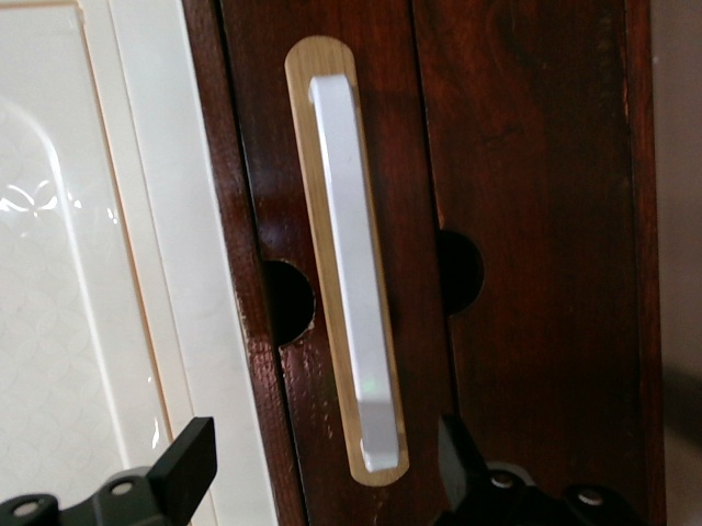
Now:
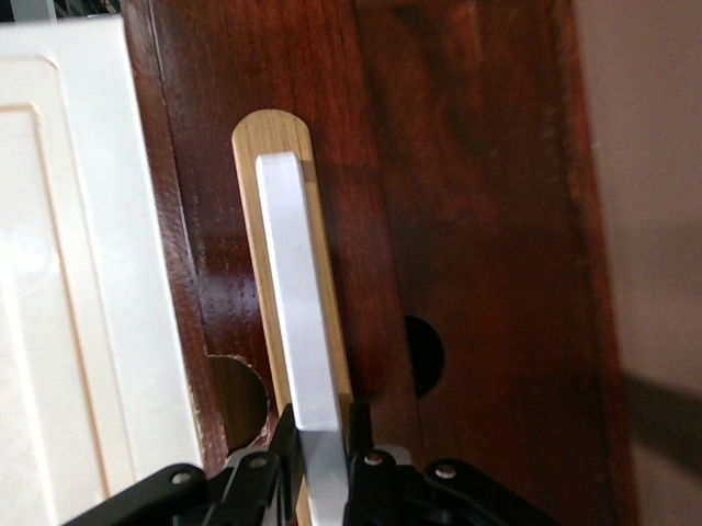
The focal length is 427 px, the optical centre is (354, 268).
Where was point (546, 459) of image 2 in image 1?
[573, 376]
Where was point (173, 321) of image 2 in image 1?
[220, 228]
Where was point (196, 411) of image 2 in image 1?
[242, 317]
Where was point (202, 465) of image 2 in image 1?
[247, 366]
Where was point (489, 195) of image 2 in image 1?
[537, 110]
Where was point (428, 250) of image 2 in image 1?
[472, 165]
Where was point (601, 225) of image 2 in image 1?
[649, 145]
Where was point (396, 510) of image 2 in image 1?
on the gripper
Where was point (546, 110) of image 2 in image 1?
[605, 18]
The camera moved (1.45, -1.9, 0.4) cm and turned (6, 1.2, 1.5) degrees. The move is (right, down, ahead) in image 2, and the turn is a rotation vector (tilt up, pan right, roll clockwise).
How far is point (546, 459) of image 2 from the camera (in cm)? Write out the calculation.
Same point in image 1: (573, 376)
Lens distortion: small
Without the rotation = (573, 376) rotated by (-6, -1.2, -1.5) degrees = (572, 418)
Disparity in y = 418 - 459 = -41 px
Pixels from centre = 418 - 268 = 150 px
Depth = (focal length × move down - pixels from centre × move ahead) / disparity = (427 × (-1.9) - 150 × 0.4) / (-41) = (-811.3 - 60) / (-41) = -871.3 / (-41) = 21.3 cm
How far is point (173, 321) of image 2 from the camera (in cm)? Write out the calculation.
Same point in image 1: (220, 228)
Lens distortion: small
Without the rotation = (220, 228) rotated by (-6, -1.2, -1.5) degrees = (210, 276)
Disparity in y = 276 - 321 = -45 px
Pixels from centre = 276 - 268 = 8 px
Depth = (focal length × move down - pixels from centre × move ahead) / disparity = (427 × (-1.9) - 8 × 0.4) / (-45) = (-811.3 - 3.2) / (-45) = -814.5 / (-45) = 18.1 cm
